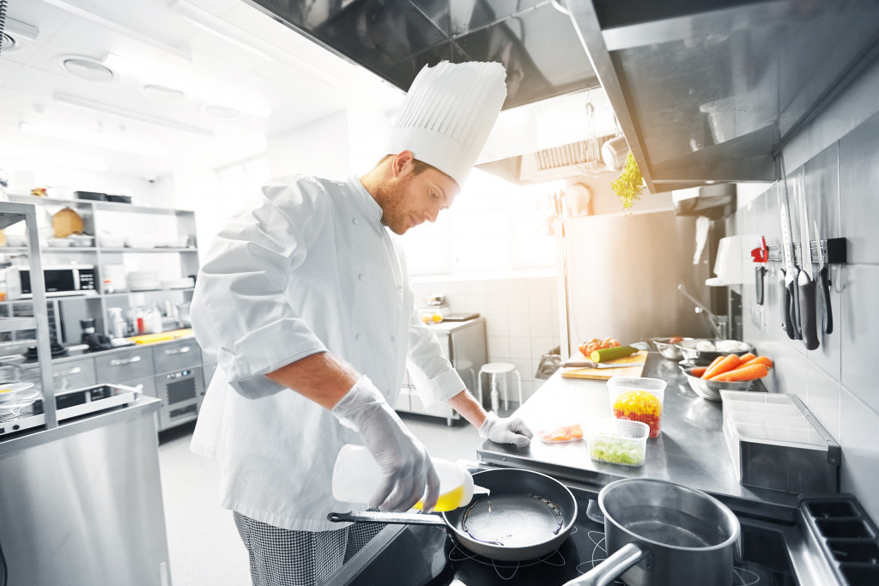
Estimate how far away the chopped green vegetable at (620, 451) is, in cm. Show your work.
Edge pixels: (587, 447), (645, 454)
True size across the view ≈ 14.2 cm
Size in pixels = √((645 − 587)² + (454 − 447)²) = 58 px
Focal length ≈ 420 px
Distance = focal length × true size / size in pixels = 420 × 14.2 / 58 = 102.8 cm
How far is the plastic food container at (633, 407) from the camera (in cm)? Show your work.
Edge pixels: (650, 378), (650, 438)
True size across the view ≈ 17.5 cm
Size in pixels = 438 − 378 = 60 px
Distance = focal length × true size / size in pixels = 420 × 17.5 / 60 = 122.5 cm
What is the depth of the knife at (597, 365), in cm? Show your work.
Edge pixels: (561, 363), (641, 365)
True size across the view ≈ 37.6 cm
Size in pixels = √((641 − 561)² + (365 − 363)²) = 80 px
Distance = focal length × true size / size in pixels = 420 × 37.6 / 80 = 197.4 cm
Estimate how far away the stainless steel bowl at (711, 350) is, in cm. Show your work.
Edge pixels: (678, 346), (753, 349)
True size across the view ≈ 32.1 cm
Size in pixels = √((753 − 678)² + (349 − 346)²) = 75 px
Distance = focal length × true size / size in pixels = 420 × 32.1 / 75 = 179.8 cm
